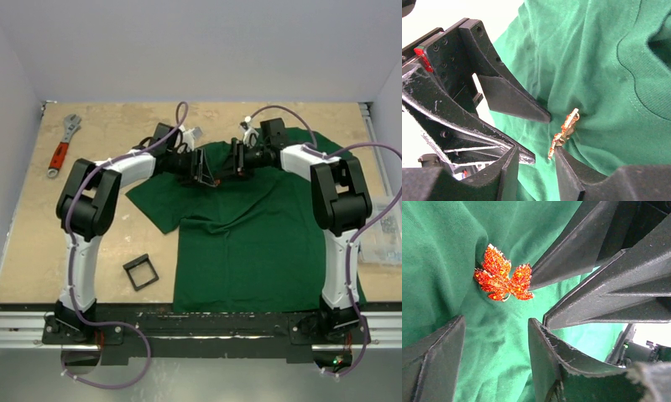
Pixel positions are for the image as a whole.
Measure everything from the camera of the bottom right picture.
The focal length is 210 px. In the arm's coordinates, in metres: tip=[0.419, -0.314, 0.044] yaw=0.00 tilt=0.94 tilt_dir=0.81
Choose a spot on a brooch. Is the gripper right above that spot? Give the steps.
Brooch: pixel (503, 275)
Spot straight below the gripper: (475, 312)
Gap right in the image ≈ 0.011 m
Gap up in the image ≈ 0.031 m
Image right, in the arm's axes = (cos(yaw), sin(yaw)) = (cos(0.00), sin(0.00)) = (1.000, 0.000)
Image up, in the arm's axes = (-sin(yaw), cos(yaw)) = (0.000, 1.000)
Move = gap right × image right + gap up × image up = 0.011 × (1.000, 0.000) + 0.031 × (0.000, 1.000) = (0.011, 0.031) m
Target = tip + move = (0.419, -0.314) + (0.011, 0.031) = (0.430, -0.283) m
Distance to move = √(0.011² + 0.031²) = 0.033 m
Lined up (within 0.02 m)? 0.033 ≥ 0.02, so no
